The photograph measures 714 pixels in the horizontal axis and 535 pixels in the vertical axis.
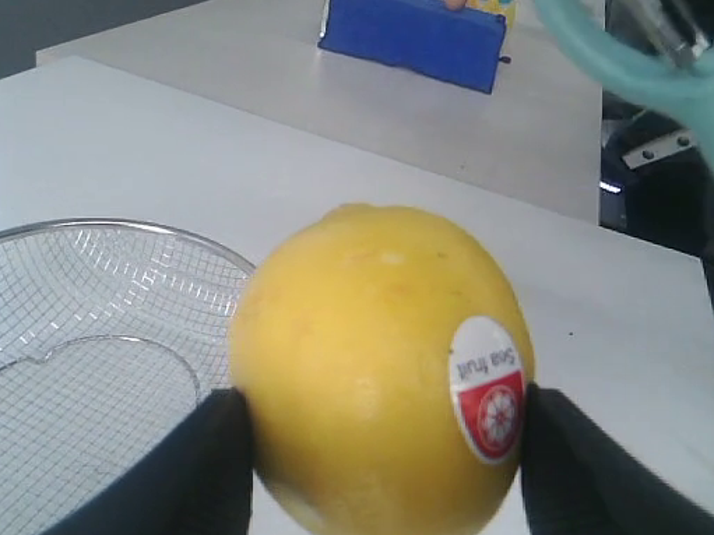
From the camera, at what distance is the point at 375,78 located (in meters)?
1.022

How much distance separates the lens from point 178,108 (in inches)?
30.19

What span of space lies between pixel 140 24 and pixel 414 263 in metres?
1.061

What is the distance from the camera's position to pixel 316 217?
619 millimetres

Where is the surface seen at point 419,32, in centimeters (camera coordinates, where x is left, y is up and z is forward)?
(-9.8, 36.5, 106.4)

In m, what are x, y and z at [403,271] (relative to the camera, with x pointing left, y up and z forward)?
(-0.007, -0.001, 0.110)

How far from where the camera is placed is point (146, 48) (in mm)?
949

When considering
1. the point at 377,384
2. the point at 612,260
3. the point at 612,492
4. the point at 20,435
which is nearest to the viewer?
the point at 612,492

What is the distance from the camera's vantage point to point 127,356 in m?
0.423

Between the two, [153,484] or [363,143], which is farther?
[363,143]

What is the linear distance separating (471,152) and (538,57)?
0.560 m

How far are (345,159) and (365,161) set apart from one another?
0.022 meters

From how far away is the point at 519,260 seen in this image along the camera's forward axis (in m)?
0.626

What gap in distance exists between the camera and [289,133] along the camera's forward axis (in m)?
0.765

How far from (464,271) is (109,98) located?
72.6cm

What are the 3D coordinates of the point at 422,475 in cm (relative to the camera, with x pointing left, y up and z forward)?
(-1.0, -3.1, 10.4)

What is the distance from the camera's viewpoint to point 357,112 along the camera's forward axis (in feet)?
2.908

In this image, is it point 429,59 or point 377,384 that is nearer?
point 377,384

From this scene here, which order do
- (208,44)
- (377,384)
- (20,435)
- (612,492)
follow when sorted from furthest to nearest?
(208,44), (20,435), (377,384), (612,492)

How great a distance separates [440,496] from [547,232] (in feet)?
1.998

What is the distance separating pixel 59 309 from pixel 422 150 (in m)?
0.504

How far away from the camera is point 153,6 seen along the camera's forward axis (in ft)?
4.940

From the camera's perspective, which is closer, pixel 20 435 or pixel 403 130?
pixel 20 435
